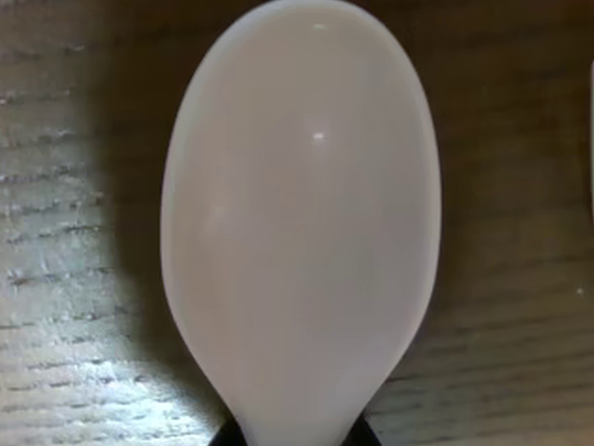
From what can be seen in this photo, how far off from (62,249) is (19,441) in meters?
0.04

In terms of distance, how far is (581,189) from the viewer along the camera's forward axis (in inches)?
3.09

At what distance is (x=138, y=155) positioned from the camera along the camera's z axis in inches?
3.00

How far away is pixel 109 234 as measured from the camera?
0.08 meters

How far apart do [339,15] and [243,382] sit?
49mm

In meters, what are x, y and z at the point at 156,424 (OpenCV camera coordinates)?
(-0.022, 0.031, 0.093)

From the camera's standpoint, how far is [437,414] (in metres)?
0.09

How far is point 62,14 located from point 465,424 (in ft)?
0.26

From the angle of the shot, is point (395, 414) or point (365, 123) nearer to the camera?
point (365, 123)

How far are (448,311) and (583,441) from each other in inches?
1.35

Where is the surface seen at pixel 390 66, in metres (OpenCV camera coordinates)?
(0.011, -0.018, 0.070)

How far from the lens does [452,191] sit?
7.8cm

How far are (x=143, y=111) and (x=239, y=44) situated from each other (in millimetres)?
15

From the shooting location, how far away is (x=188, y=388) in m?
0.09

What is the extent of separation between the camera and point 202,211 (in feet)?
0.25

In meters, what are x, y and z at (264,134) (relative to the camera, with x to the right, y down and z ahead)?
(-0.004, -0.010, 0.072)

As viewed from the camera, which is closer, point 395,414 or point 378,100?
point 378,100

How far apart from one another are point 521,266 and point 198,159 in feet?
0.15

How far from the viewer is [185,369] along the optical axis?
8.9 centimetres

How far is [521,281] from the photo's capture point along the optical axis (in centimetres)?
8.4
